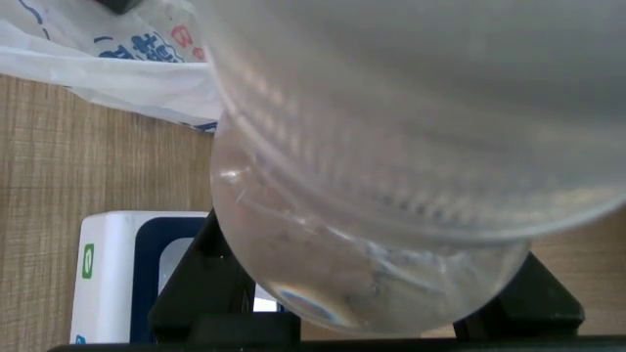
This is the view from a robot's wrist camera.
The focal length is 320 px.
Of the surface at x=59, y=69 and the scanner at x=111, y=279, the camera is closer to the surface at x=59, y=69.
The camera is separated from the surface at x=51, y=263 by 18 cm.
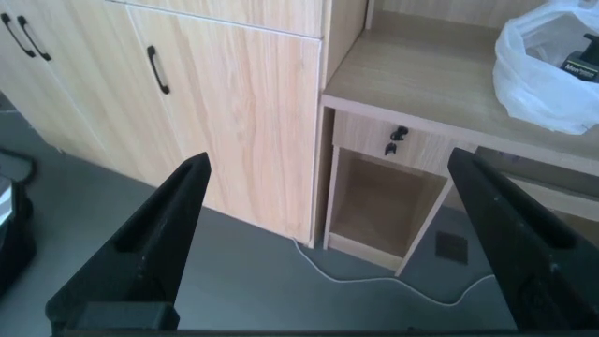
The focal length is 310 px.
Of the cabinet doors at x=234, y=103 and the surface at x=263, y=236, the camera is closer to the cabinet doors at x=234, y=103.
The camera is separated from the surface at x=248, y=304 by 91 cm.
